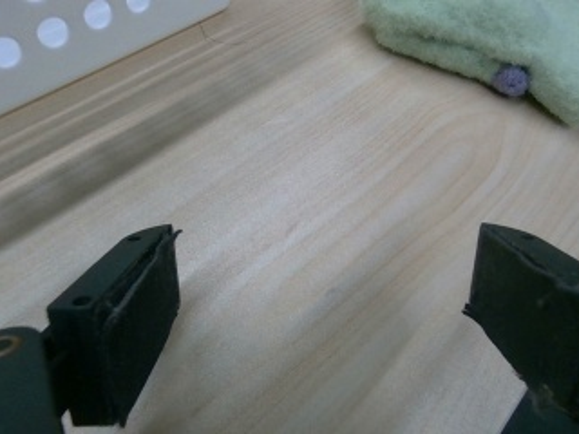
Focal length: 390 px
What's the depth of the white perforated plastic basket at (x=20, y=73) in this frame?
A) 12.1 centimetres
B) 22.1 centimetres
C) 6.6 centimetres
A)
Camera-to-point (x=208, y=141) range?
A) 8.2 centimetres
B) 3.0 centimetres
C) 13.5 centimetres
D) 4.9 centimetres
C)
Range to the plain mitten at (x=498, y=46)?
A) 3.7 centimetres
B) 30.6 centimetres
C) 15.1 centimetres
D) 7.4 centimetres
C)
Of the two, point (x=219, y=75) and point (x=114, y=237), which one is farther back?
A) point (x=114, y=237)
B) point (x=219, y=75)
B)
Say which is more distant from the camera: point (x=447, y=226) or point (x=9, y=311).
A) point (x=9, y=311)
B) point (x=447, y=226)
B)
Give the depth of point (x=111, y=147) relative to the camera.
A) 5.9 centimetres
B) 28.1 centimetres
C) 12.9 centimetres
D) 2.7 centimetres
C)
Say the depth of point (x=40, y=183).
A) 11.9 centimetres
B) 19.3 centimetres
A)
